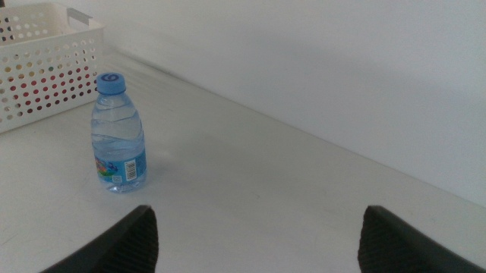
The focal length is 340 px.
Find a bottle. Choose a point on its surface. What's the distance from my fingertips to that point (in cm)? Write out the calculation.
Where the fingertips would meet: pixel (259, 230), depth ≈ 11.9 cm
Bottle: pixel (117, 131), depth ≈ 41.8 cm
Ahead = object depth − fingertip depth = 41.8 − 11.9 = 29.9 cm
Right of the fingertips ≈ -15.4 cm
Down from the fingertips ≈ -4.0 cm
Distance = √(ahead² + right² + down²) = √(29.9² + (-15.4)² + (-4.0)²) = 33.9 cm
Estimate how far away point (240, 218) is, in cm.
46.5
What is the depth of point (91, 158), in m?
0.530
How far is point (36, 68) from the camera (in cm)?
53.3
